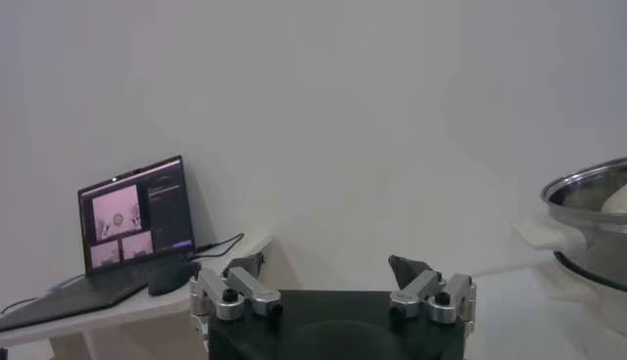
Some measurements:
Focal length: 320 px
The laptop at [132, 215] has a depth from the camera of 0.868 m.
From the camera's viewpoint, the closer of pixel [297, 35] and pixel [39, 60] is pixel [297, 35].
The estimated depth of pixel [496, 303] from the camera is 0.579 m.
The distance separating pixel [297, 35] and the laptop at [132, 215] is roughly 0.637 m.
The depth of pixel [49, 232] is 1.008 m.
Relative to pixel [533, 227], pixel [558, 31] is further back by 0.248 m.
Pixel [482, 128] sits 0.667 m from the camera.
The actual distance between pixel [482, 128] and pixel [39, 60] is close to 1.226 m.
